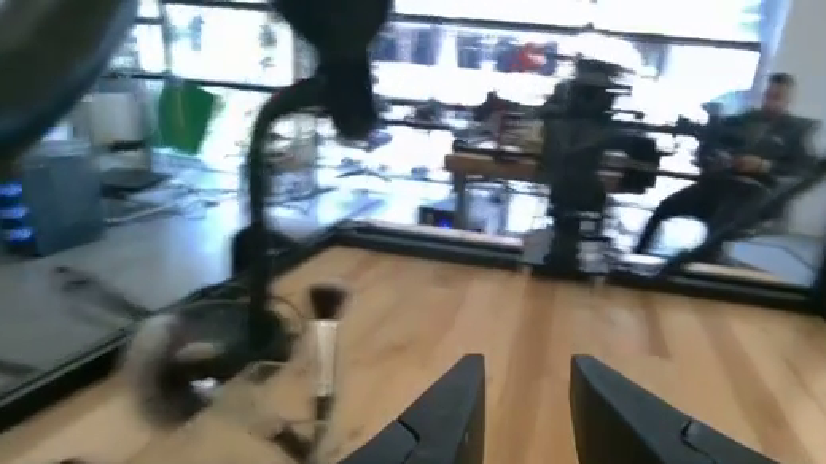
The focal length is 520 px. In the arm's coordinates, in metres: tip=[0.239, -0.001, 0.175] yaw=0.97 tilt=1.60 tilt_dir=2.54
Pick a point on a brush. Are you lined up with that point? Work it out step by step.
Brush: pixel (327, 294)
Going straight down, the gripper lands: below the image
Gap right in the image ≈ -0.105 m
Gap up in the image ≈ 0.206 m
Image right, in the arm's axes = (cos(yaw), sin(yaw)) = (cos(0.97), sin(0.97)) = (0.565, 0.825)
Image up, in the arm's axes = (-sin(yaw), cos(yaw)) = (-0.825, 0.565)
Move = gap right × image right + gap up × image up = -0.105 × (0.565, 0.825) + 0.206 × (-0.825, 0.565) = (-0.229, 0.030) m
Target = tip + move = (0.239, -0.001) + (-0.229, 0.030) = (0.010, 0.029) m
Length of the move = √((-0.229)² + 0.030²) = 0.231 m
Lined up (within 0.02 m)? 0.231 ≥ 0.02, so no
